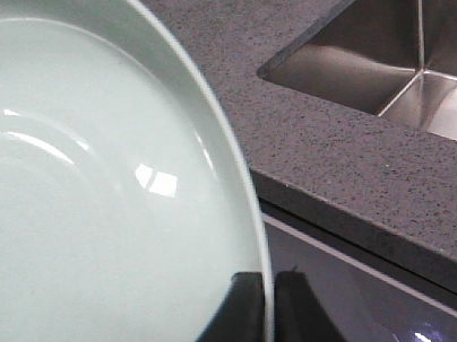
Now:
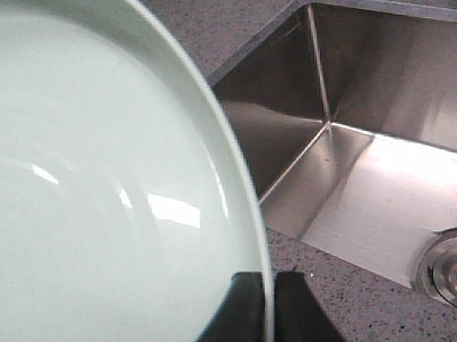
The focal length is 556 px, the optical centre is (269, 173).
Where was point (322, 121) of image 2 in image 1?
[415, 69]
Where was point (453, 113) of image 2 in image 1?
out of view
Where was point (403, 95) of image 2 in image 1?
out of view
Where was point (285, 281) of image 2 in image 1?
on the gripper
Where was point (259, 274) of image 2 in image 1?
on the gripper
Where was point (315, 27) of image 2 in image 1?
out of view
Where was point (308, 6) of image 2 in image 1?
out of view
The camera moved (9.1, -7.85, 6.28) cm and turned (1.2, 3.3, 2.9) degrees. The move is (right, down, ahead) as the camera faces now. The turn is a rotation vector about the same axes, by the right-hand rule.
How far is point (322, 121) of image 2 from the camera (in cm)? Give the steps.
In image 1: (415, 69)
Lens distortion: small
Corrected for the turn = (415, 69) rotated by (-1.2, -3.3, -2.9) degrees = (376, 76)
Parallax in x = 376 - 322 = 54 px
Pixels from centre = 376 - 269 = 107 px
Depth = (focal length * move right - pixels from centre * move ahead) / parallax = (556 * 9.1 - 107 * 6.28) / 54 = (5059.6 - 671.96) / 54 = 4387.64 / 54 = 81.3 cm
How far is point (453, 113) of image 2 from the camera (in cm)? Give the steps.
In image 1: out of view, so can't triangulate
Depth by eye ≈ 69.8 cm
